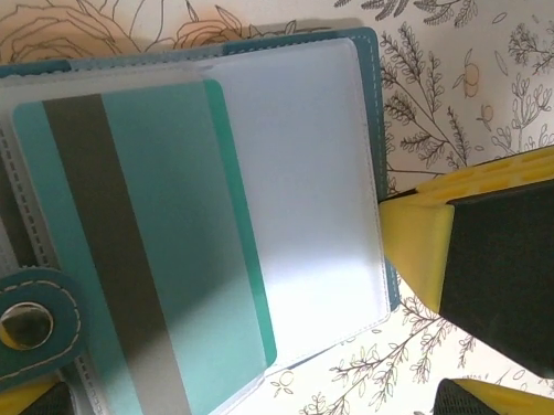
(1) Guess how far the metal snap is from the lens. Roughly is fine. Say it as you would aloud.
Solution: eighty-two millimetres
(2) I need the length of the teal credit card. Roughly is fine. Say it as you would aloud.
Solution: eighty-five millimetres
